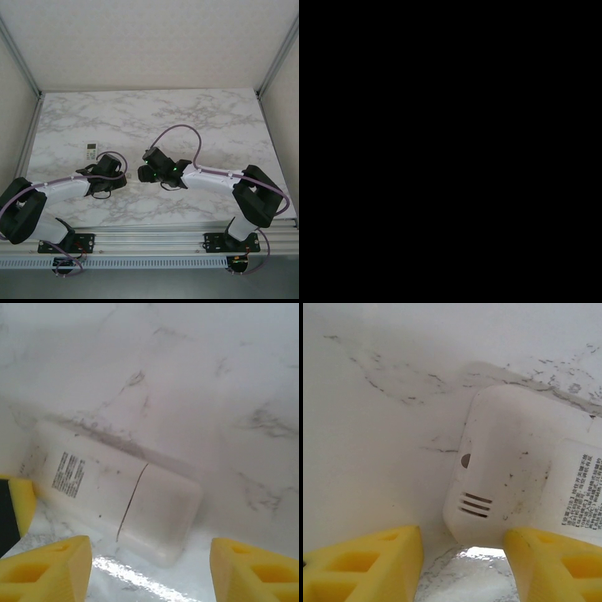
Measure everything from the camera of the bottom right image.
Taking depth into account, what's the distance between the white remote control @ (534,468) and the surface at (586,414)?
2.6 cm
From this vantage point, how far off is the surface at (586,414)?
8.6 cm
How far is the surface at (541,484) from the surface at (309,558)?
6.8 cm
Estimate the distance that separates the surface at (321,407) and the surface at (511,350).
6.4 cm
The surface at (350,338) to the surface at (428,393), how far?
2.7 cm
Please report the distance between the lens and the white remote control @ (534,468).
8.1 cm
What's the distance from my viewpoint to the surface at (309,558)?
6.8 cm
